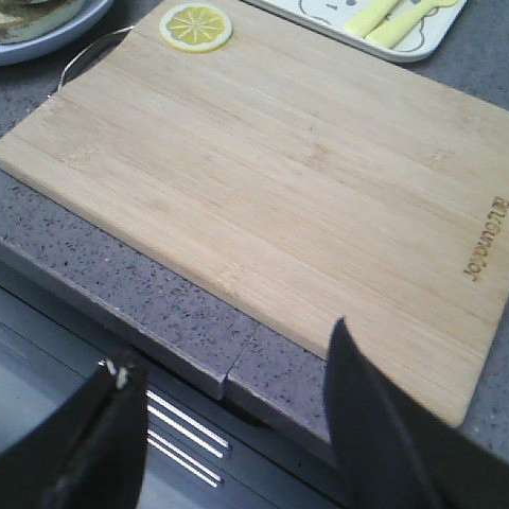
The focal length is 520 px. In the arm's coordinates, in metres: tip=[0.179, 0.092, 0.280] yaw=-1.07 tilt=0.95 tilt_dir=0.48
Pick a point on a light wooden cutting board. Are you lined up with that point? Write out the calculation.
Light wooden cutting board: pixel (316, 182)
Spot straight below the gripper: (225, 497)
Offset right in the image ≈ 0.062 m
Offset up in the image ≈ 0.187 m
Image right, in the arm's axes = (cos(yaw), sin(yaw)) = (cos(-1.07), sin(-1.07)) = (0.480, -0.877)
Image up, in the arm's axes = (-sin(yaw), cos(yaw)) = (0.877, 0.480)
Move = offset right × image right + offset up × image up = 0.062 × (0.480, -0.877) + 0.187 × (0.877, 0.480) = (0.194, 0.035) m
New position = tip + move = (0.179, 0.092) + (0.194, 0.035) = (0.373, 0.127) m
Length of the move = √(0.194² + 0.035²) = 0.197 m
Lined up (within 0.02 m)? 0.197 ≥ 0.02, so no
